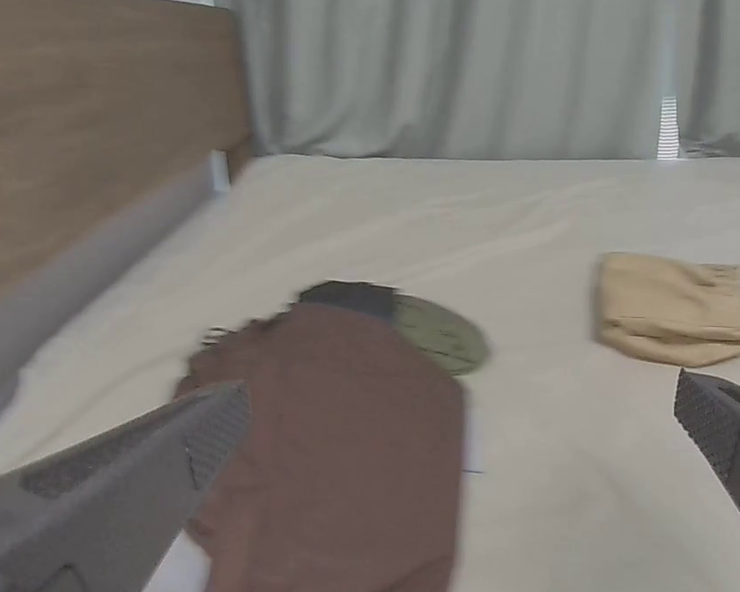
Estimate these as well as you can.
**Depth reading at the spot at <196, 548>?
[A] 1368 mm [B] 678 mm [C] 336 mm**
[C]

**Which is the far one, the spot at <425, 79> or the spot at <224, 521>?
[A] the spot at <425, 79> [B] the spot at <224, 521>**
[A]

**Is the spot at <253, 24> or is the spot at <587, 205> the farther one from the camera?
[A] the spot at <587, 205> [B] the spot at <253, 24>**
[B]

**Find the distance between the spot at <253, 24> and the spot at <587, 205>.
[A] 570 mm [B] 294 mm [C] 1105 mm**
[C]

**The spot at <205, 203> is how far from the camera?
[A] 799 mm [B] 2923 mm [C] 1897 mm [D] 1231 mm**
[D]

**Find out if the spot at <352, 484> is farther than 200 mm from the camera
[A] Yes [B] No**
[A]

